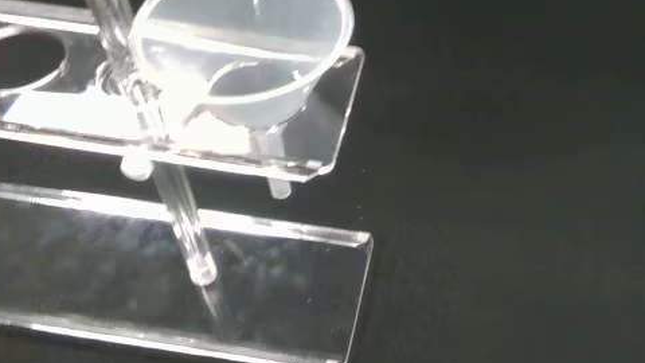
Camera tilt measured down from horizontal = 51°
